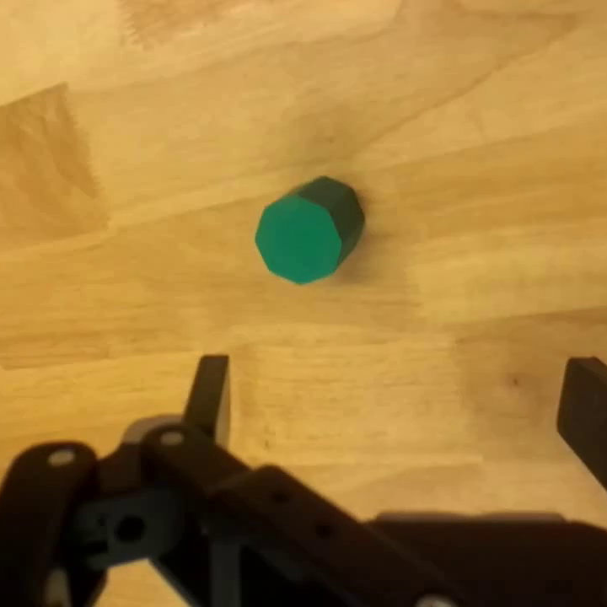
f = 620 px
The green octagonal block is approximately 5.1cm in width.
The camera's distance to the green octagonal block comes out to 25.9cm.
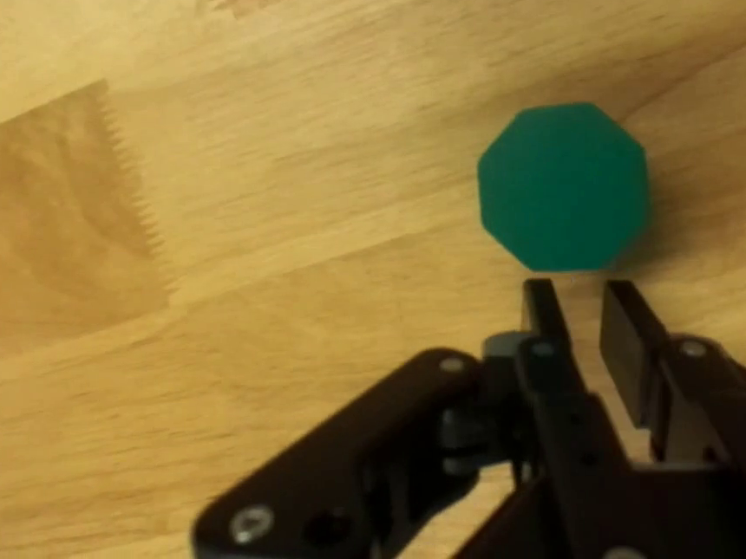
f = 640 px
The eight-sided block is approximately 3.8cm in width.
The camera's distance to the eight-sided block comes out to 14.1cm.
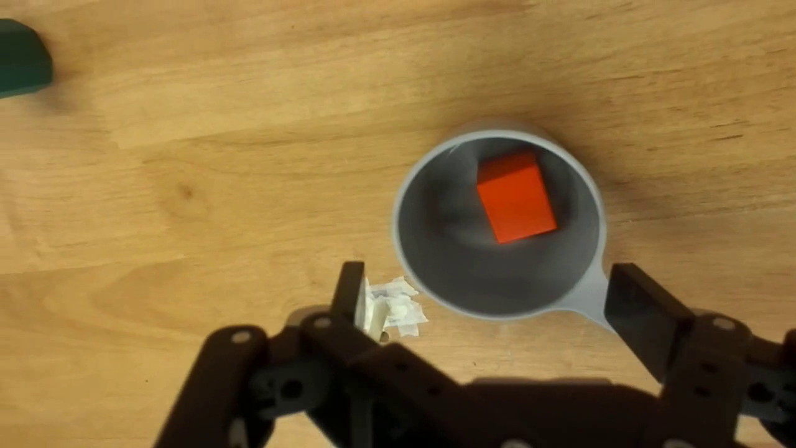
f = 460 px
The red cube is approximately 2.8cm in width.
The camera's distance to the red cube comes out to 20.5cm.
